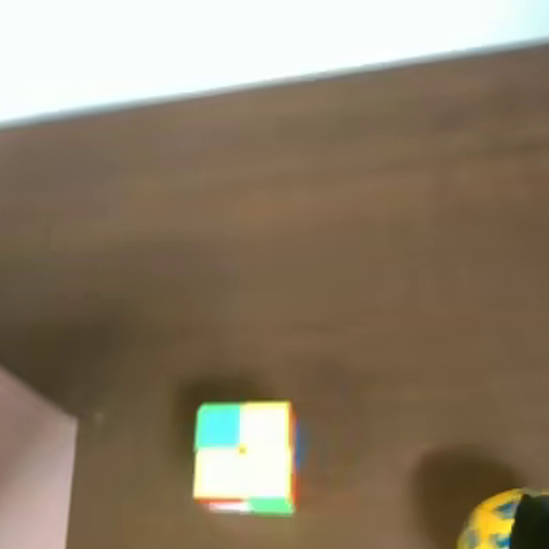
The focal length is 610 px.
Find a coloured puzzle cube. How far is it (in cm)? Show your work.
Location: (246, 431)
Endpoints: (197, 458), (295, 458)
Apparent span = 295 - 197 = 98 px
Physical span ≈ 5.2 cm
Distance = focal length * physical span / apparent span = 610 * 5.2 / 98 = 32.4 cm
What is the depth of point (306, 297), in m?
0.418
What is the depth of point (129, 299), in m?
0.445
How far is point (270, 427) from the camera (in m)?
0.328
